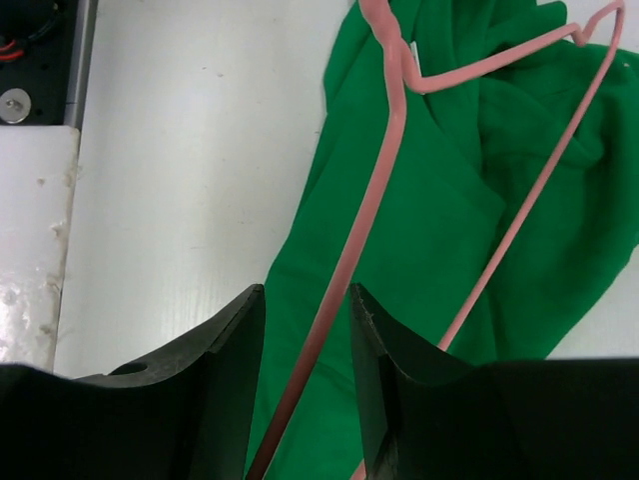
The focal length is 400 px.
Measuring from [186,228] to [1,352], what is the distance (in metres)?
0.181

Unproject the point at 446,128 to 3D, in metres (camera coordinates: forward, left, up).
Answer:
(0.253, -0.081, 0.074)

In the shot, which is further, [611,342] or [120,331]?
[120,331]

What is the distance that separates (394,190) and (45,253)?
0.936 feet

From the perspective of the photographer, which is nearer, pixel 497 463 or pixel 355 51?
pixel 497 463

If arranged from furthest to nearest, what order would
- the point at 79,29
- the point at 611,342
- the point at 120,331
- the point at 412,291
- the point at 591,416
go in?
the point at 79,29, the point at 120,331, the point at 611,342, the point at 412,291, the point at 591,416

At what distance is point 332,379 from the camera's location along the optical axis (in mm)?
232

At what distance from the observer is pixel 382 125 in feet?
0.848

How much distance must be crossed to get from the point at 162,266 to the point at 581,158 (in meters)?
0.305

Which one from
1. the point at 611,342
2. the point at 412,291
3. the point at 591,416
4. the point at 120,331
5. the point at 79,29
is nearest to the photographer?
the point at 591,416

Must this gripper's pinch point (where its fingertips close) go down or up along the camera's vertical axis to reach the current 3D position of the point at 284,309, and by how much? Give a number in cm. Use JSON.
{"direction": "down", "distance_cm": 2.5}

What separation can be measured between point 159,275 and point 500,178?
26.4 cm

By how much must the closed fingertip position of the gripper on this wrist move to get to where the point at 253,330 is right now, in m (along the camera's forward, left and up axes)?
(-0.028, 0.016, -0.008)

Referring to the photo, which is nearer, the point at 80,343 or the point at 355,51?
the point at 355,51

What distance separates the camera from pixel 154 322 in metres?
0.308

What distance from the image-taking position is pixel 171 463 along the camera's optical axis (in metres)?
0.063

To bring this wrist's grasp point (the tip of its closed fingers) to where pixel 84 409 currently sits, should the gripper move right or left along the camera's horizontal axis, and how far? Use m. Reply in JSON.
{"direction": "left", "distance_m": 0.020}

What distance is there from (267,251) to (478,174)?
0.161 meters

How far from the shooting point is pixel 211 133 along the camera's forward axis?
32.0 cm

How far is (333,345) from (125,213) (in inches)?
8.04

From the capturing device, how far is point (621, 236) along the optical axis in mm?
236

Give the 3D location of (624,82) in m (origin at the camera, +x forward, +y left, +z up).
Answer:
(0.237, -0.184, 0.097)

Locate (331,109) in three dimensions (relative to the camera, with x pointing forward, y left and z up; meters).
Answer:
(0.277, -0.007, 0.094)

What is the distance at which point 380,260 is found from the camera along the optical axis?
0.830ft

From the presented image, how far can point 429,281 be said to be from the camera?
24.5cm

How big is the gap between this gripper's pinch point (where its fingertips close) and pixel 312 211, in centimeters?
12.9

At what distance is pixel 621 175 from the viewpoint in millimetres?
237
